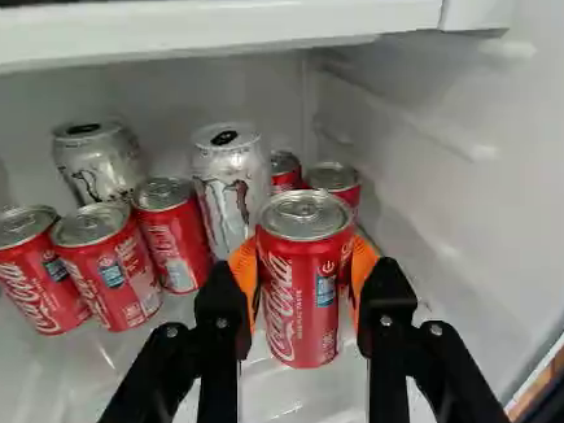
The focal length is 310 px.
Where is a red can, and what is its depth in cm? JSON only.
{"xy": [97, 240], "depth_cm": 22.9}
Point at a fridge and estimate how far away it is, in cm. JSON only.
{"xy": [515, 144], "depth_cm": 17.7}
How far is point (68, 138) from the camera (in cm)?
26.4
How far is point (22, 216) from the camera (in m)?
0.249
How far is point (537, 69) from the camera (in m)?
0.156
